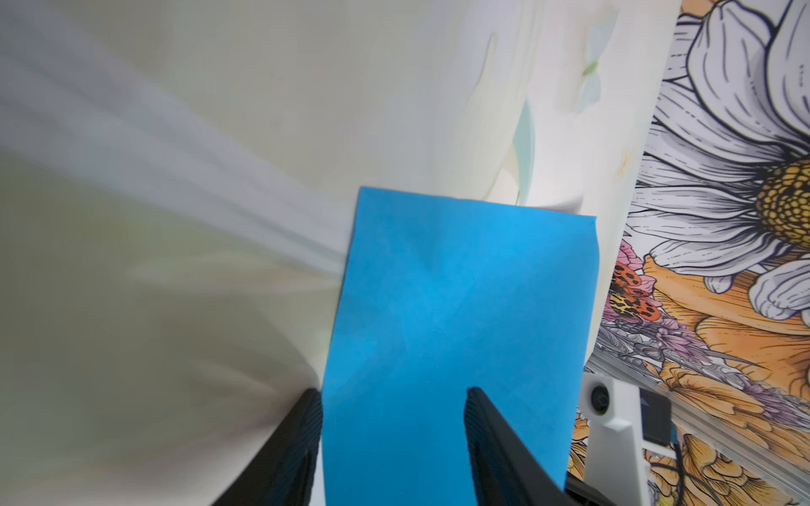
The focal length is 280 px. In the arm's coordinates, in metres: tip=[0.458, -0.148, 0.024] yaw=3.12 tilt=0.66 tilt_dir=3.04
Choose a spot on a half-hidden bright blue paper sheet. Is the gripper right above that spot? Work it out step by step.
Half-hidden bright blue paper sheet: at (465, 308)
Where the gripper would land: (382, 386)
Gap right in the picture: about 0.043 m
Gap up in the picture: about 0.011 m
Picture right, in the arm's axes = (cos(yaw), sin(yaw)) = (cos(3.12), sin(3.12)) = (-1.000, 0.022)
Picture up, in the arm's axes = (-sin(yaw), cos(yaw)) = (-0.022, -1.000)
Move = gap right * picture right + gap up * picture up = 0.043 * (-1.000, 0.022) + 0.011 * (-0.022, -1.000) = (-0.043, -0.010) m
Target = tip + move = (0.458, -0.148) + (-0.043, -0.010) = (0.415, -0.158) m
Length of the move = sqrt((-0.043)^2 + (-0.010)^2) = 0.044 m
Lined up (within 0.02 m)? 0.044 >= 0.02, so no
